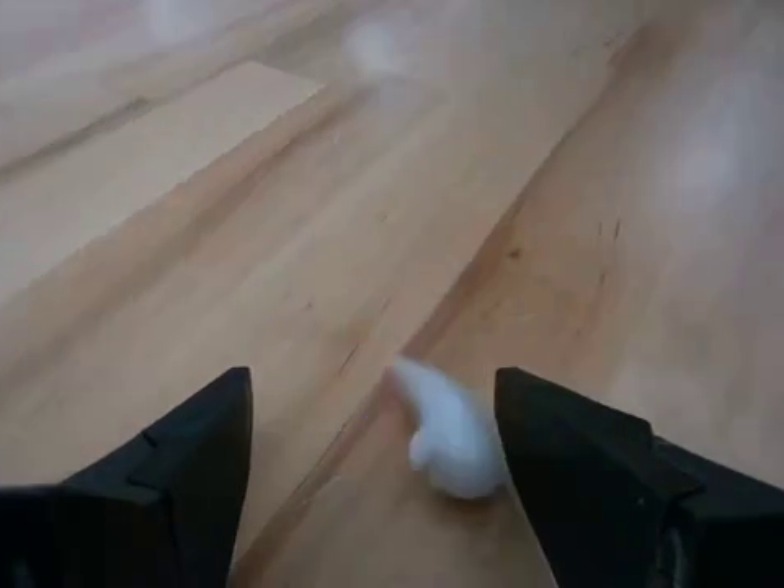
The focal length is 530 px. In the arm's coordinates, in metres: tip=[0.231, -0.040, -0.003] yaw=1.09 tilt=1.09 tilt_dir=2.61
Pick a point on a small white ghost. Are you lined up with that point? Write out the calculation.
Small white ghost: pixel (456, 448)
Going straight down, the gripper lands at: (384, 429)
Gap right in the picture ≈ 0.013 m
Gap up in the picture ≈ -0.009 m
Picture right, in the arm's axes = (cos(yaw), sin(yaw)) = (cos(1.09), sin(1.09)) = (0.462, 0.887)
Picture up, in the arm's axes = (-sin(yaw), cos(yaw)) = (-0.887, 0.462)
Move = gap right × picture right + gap up × picture up = 0.013 × (0.462, 0.887) + (-0.009) × (-0.887, 0.462) = (0.014, 0.007) m
New position = tip + move = (0.231, -0.040) + (0.014, 0.007) = (0.245, -0.033) m
Length of the move = √(0.014² + 0.007²) = 0.016 m
Lined up (within 0.02 m)? 0.016 < 0.02, so yes
